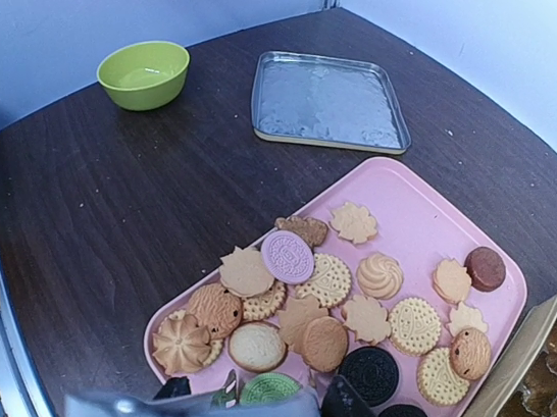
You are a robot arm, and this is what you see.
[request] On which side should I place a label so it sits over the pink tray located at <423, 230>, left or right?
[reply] right
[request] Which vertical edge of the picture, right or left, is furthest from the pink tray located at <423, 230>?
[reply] left
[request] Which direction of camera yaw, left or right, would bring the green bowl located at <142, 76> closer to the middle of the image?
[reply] left
